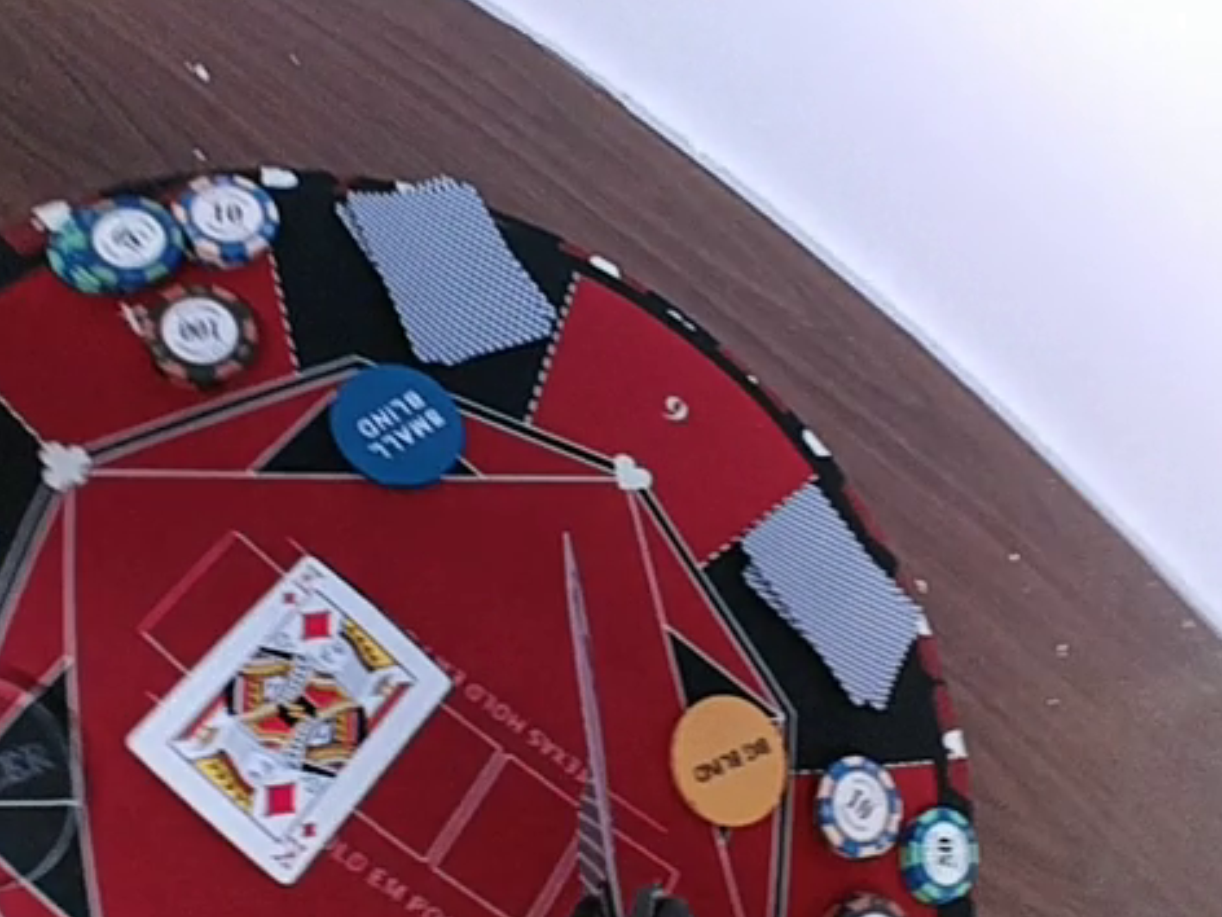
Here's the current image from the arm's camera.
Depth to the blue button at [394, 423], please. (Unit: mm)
Approx. 302 millimetres.
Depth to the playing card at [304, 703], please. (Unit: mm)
Approx. 243 millimetres.
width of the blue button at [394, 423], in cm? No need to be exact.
Approx. 5 centimetres.
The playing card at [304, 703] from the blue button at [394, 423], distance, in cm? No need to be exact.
Approx. 10 centimetres.
